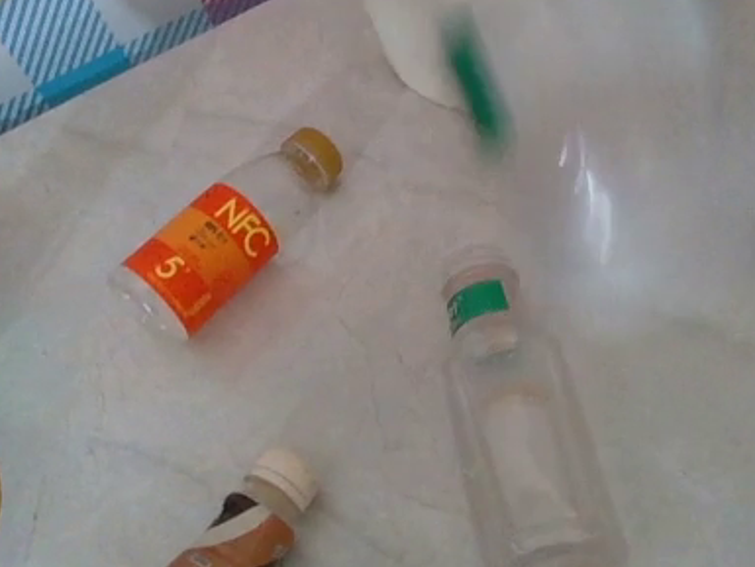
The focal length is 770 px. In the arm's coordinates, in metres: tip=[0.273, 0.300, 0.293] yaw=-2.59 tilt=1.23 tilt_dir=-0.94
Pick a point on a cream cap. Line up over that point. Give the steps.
Cream cap: pixel (283, 475)
Spot straight below the gripper: below the picture
Offset right in the picture ≈ -0.101 m
Offset up in the picture ≈ 0.109 m
Picture right, in the arm's axes = (cos(yaw), sin(yaw)) = (cos(-2.59), sin(-2.59)) = (-0.852, -0.524)
Picture up, in the arm's axes = (-sin(yaw), cos(yaw)) = (0.524, -0.852)
Move = offset right × picture right + offset up × picture up = -0.101 × (-0.852, -0.524) + 0.109 × (0.524, -0.852) = (0.143, -0.040) m
Target = tip + move = (0.273, 0.300) + (0.143, -0.040) = (0.416, 0.260) m
Distance to move = √(0.143² + (-0.040)²) = 0.148 m
Lined up already (within 0.02 m)? 0.148 ≥ 0.02, so no
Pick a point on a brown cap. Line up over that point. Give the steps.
Brown cap: pixel (314, 159)
Spot straight below the gripper: below the picture
Offset right in the picture ≈ -0.092 m
Offset up in the picture ≈ 0.306 m
Picture right, in the arm's axes = (cos(yaw), sin(yaw)) = (cos(-2.59), sin(-2.59)) = (-0.852, -0.524)
Picture up, in the arm's axes = (-sin(yaw), cos(yaw)) = (0.524, -0.852)
Move = offset right × picture right + offset up × picture up = -0.092 × (-0.852, -0.524) + 0.306 × (0.524, -0.852) = (0.239, -0.213) m
Target = tip + move = (0.273, 0.300) + (0.239, -0.213) = (0.512, 0.087) m
Distance to move = √(0.239² + (-0.213)²) = 0.320 m
Lined up already (within 0.02 m)? 0.320 ≥ 0.02, so no
